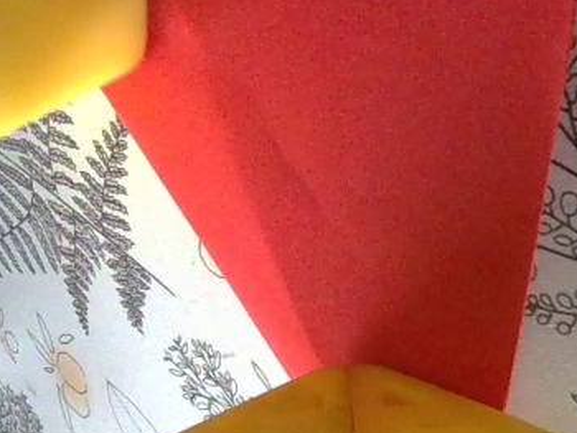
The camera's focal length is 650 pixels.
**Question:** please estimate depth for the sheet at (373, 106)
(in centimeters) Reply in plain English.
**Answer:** 7.4 centimetres from the camera.

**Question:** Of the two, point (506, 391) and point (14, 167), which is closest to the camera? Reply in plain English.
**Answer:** Point (506, 391) is closer.

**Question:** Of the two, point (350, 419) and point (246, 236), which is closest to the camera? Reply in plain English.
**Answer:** Point (350, 419) is in front.

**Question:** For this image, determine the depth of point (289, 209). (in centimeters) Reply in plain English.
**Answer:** The camera is 8.9 centimetres from point (289, 209).

